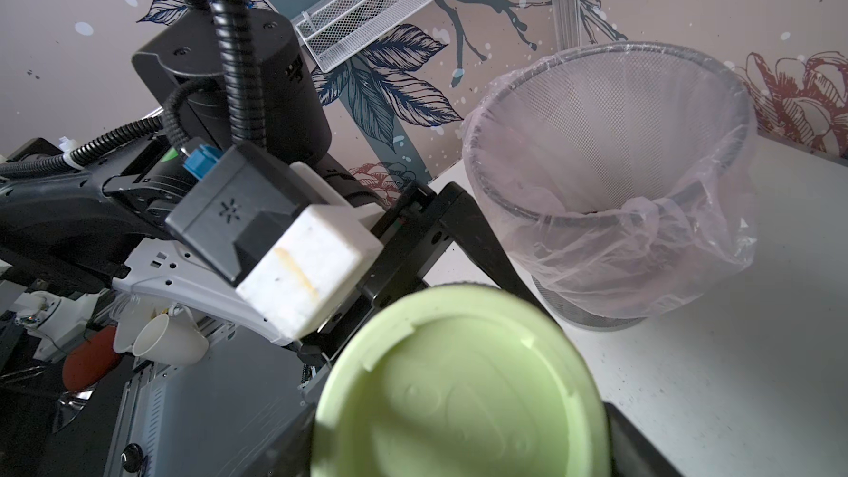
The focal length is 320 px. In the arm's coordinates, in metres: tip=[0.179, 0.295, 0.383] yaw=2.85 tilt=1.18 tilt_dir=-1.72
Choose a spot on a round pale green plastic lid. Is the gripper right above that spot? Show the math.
Round pale green plastic lid: pixel (461, 431)
Where the gripper would land: (459, 419)
Offset right in the picture ≈ 0.002 m
Offset up in the picture ≈ -0.004 m
Picture right, in the arm's axes = (cos(yaw), sin(yaw)) = (cos(2.85), sin(2.85)) = (-0.958, 0.287)
Picture up, in the arm's axes = (-sin(yaw), cos(yaw)) = (-0.287, -0.958)
Move = offset right × picture right + offset up × picture up = 0.002 × (-0.958, 0.287) + (-0.004) × (-0.287, -0.958) = (-0.001, 0.004) m
Goal = tip + move = (0.179, 0.295) + (-0.001, 0.004) = (0.178, 0.299) m
Distance to move = √((-0.001)² + 0.004²) = 0.004 m
Lined up (within 0.02 m)? 0.004 < 0.02, so yes
